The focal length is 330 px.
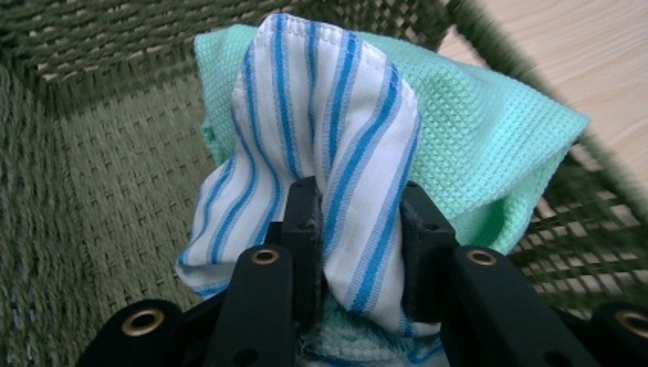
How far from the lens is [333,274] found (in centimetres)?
8.0

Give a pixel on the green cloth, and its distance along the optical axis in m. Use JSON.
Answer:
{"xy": [489, 138], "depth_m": 0.105}

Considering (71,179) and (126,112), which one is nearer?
(71,179)

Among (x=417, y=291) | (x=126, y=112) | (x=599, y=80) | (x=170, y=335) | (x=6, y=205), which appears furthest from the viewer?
(x=599, y=80)

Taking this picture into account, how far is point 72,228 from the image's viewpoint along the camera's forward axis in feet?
0.732

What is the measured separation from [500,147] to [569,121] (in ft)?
0.098

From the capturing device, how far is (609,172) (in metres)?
0.130

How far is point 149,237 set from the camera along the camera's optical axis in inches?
9.02

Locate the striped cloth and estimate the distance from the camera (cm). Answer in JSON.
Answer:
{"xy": [306, 138], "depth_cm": 10.2}

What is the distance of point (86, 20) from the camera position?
0.792 feet

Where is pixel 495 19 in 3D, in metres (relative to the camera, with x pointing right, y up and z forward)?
(0.165, 0.158, 0.315)

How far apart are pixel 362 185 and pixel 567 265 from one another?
0.155 m

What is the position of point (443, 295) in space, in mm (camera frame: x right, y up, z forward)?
(27, -26, 76)

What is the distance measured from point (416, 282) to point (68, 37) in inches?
11.86

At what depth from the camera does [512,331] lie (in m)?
0.051

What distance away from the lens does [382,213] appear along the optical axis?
0.267 ft

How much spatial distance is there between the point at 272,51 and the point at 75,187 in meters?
0.227

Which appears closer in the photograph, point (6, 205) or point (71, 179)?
point (6, 205)

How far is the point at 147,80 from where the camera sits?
277 millimetres

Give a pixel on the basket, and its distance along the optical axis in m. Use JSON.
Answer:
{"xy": [100, 175], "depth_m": 0.246}
